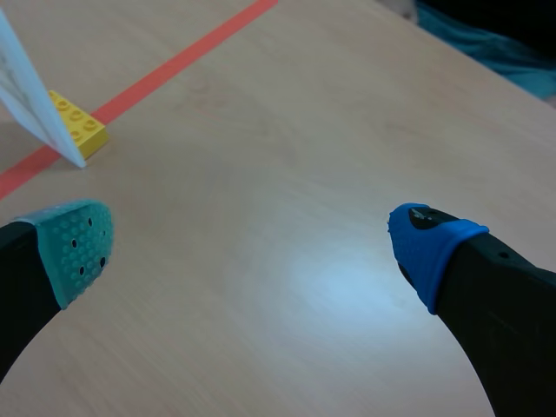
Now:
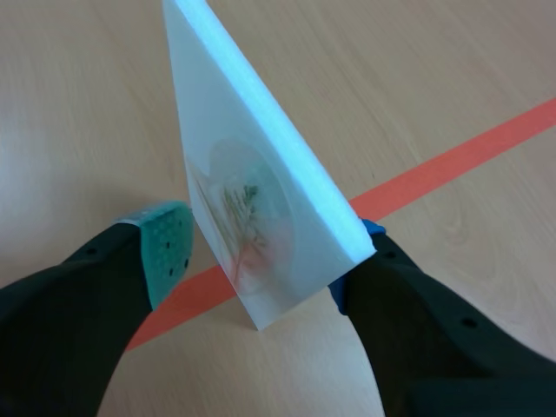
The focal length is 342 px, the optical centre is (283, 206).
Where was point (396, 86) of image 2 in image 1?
[152, 16]
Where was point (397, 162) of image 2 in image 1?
[160, 59]
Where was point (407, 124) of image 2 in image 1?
[163, 36]
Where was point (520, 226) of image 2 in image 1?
[248, 72]
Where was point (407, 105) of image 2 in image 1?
[162, 25]
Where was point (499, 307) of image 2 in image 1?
[239, 116]
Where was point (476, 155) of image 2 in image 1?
[213, 42]
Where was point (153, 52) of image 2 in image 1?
out of view
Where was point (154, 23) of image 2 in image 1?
out of view
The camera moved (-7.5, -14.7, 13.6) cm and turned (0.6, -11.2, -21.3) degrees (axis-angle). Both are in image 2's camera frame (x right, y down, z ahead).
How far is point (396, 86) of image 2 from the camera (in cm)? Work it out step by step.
Match in image 1: (152, 16)
Lens distortion: small
Without the rotation = (152, 16) rotated by (-0.6, 11.2, 21.3) degrees = (296, 6)
Shift in x = 296 - 396 = -100 px
Pixels from centre = 296 - 283 = 13 px
Depth = (focal length × move right - pixels from centre × move ahead) / shift = (342 × (-7.5) - 13 × 13.6) / (-100) = (-2565 - 176.8) / (-100) = -2741.8 / (-100) = 27.4 cm
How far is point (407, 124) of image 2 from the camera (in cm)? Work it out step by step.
Match in image 1: (163, 36)
Lens distortion: small
Without the rotation = (163, 36) rotated by (-0.6, 11.2, 21.3) degrees = (299, 27)
Shift in x = 299 - 407 = -108 px
Pixels from centre = 299 - 283 = 16 px
Depth = (focal length × move right - pixels from centre × move ahead) / shift = (342 × (-7.5) - 16 × 13.6) / (-108) = (-2565 - 217.6) / (-108) = -2782.6 / (-108) = 25.8 cm
